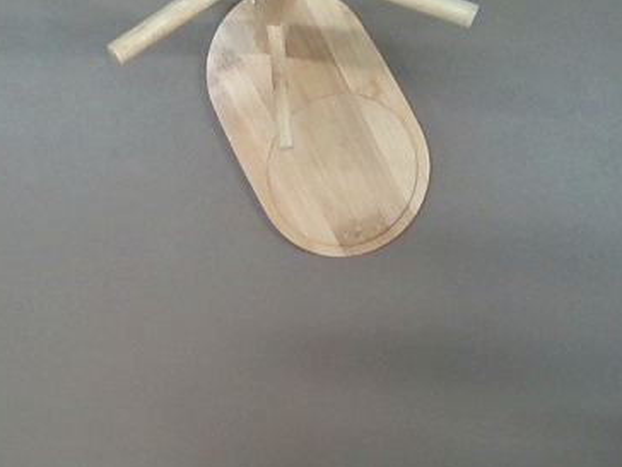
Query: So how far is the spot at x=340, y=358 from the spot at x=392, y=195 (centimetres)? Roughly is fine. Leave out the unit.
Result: 14
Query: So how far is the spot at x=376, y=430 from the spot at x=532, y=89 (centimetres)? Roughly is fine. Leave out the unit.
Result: 31
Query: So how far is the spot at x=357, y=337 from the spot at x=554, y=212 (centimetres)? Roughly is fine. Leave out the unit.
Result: 19
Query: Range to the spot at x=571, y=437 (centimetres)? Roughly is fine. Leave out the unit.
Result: 59
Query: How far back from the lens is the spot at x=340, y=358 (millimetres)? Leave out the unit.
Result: 567
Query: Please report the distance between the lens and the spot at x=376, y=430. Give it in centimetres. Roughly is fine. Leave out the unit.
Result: 58
